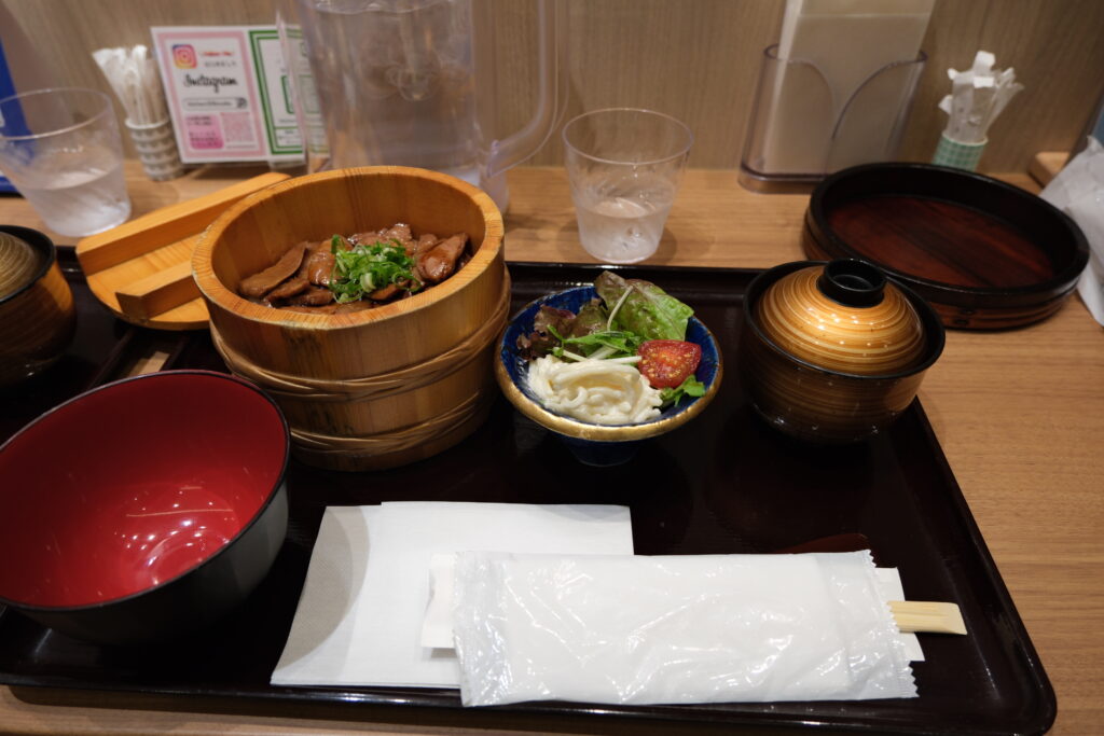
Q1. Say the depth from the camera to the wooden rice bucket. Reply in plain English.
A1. The depth is 0.443 m.

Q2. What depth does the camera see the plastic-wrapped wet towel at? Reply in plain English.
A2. 0.404 m.

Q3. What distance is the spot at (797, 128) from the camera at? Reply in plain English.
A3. 0.689 m, roughly.

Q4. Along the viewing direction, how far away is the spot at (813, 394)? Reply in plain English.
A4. It's about 0.471 m away.

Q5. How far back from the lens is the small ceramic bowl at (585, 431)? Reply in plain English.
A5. About 0.445 m.

